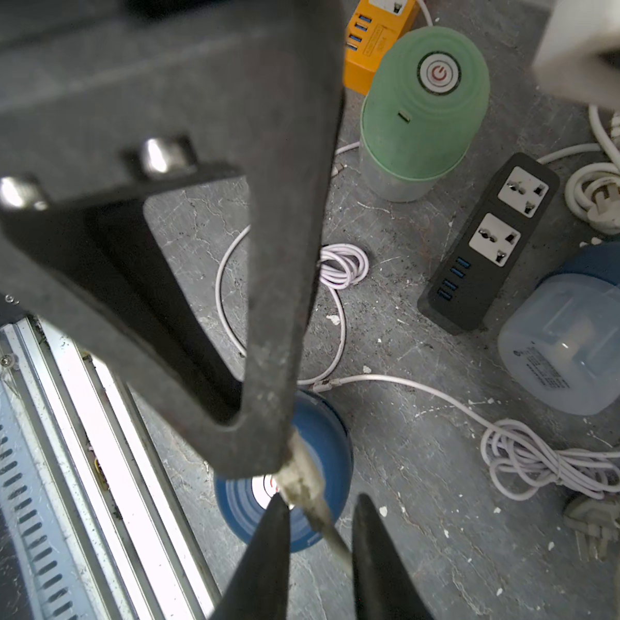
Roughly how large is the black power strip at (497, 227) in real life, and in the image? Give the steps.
Physical size ~ 16.3 cm
Edge pixels: (441, 326), (536, 162)
Size in pixels = sqrt((536 - 441)**2 + (326 - 162)**2) = 190 px
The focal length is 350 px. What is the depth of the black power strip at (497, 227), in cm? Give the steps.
Depth = focal length * physical size / size in pixels = 350 * 16.3 / 190 = 30.0 cm
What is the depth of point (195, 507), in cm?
30.0
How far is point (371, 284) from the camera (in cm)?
32.5
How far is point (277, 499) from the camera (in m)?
0.089
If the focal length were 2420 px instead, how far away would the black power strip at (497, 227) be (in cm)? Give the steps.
Depth = focal length * physical size / size in pixels = 2420 * 16.3 / 190 = 207.6 cm
